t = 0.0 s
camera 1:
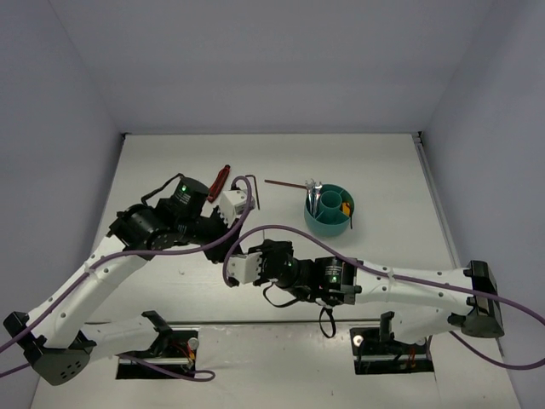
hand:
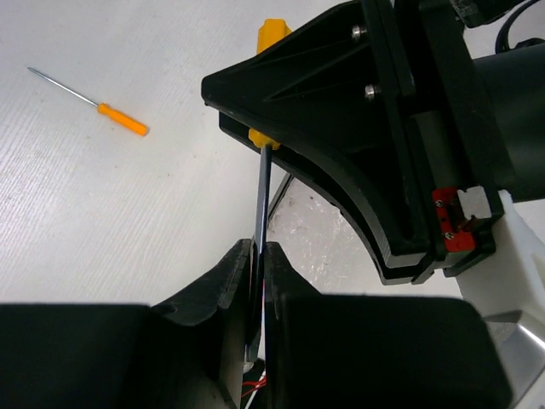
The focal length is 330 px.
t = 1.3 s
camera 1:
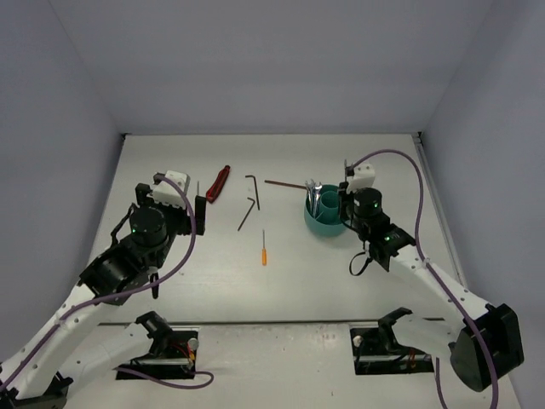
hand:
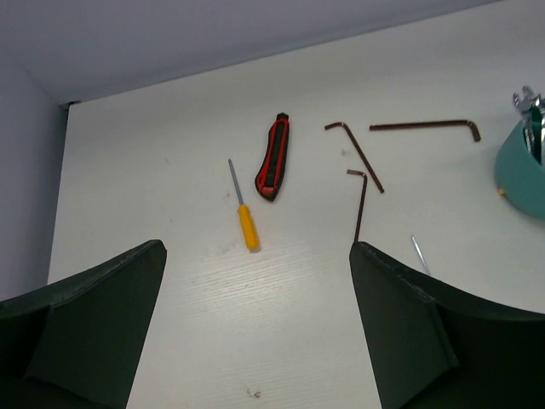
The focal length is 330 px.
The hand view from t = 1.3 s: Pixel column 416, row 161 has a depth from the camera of 493 mm.
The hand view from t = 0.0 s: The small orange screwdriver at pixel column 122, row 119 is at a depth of 342 mm.
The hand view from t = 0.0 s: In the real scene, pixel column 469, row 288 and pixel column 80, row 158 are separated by 354 mm, point to point.
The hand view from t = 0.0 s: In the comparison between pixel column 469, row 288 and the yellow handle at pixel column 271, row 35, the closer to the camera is pixel column 469, row 288.
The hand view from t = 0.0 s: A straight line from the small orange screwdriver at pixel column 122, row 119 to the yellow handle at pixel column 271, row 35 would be 246 mm long.
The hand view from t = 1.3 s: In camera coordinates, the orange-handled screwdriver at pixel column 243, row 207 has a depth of 484 mm.
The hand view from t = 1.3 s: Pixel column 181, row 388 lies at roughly 399 mm from the camera.
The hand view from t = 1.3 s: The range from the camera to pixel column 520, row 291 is 394 mm.
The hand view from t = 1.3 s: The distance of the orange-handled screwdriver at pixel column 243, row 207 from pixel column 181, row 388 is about 245 mm.
